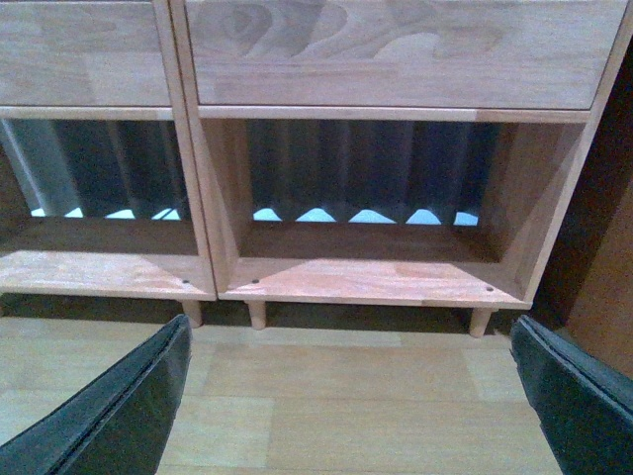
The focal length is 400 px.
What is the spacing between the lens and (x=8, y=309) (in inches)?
34.23

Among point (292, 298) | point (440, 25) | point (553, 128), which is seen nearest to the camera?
point (440, 25)

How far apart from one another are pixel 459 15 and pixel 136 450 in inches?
21.54

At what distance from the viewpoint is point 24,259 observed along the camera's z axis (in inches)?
33.74

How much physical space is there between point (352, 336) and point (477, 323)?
0.834ft

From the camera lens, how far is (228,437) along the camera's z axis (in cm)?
64.1

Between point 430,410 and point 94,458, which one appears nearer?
point 94,458

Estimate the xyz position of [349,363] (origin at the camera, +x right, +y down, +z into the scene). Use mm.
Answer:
(64, 236, 764)

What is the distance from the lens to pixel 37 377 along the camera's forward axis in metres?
0.727

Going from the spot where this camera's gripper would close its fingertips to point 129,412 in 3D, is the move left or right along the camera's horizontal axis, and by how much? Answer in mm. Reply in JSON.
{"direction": "left", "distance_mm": 43}

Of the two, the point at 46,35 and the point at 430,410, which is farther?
the point at 430,410

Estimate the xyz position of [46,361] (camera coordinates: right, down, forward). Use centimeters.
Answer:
(-52.3, 23.2, 75.7)

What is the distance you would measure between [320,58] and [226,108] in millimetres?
148

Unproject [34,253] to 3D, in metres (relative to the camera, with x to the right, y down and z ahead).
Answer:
(-0.631, 0.026, 0.871)

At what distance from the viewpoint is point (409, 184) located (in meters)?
0.896

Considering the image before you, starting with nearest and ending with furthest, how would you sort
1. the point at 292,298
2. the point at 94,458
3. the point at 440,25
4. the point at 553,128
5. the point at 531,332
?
the point at 94,458
the point at 531,332
the point at 440,25
the point at 553,128
the point at 292,298

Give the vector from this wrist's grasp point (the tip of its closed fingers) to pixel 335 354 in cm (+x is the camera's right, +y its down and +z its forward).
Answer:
(3.0, 20.1, 68.1)

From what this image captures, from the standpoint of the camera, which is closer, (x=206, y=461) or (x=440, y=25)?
(x=440, y=25)

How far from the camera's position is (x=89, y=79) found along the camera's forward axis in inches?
21.32

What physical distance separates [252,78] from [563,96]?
1.372 feet

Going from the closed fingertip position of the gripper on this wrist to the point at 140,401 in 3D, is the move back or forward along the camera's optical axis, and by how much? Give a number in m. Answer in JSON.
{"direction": "back", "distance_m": 0.024}

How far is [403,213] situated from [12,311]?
2.968 feet

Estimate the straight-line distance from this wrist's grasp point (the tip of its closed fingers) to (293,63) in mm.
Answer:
489

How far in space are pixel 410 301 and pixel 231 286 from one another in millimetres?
358

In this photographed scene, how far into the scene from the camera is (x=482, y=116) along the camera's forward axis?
1.762 ft

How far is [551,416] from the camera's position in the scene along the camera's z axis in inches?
3.39

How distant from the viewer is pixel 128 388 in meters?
0.073
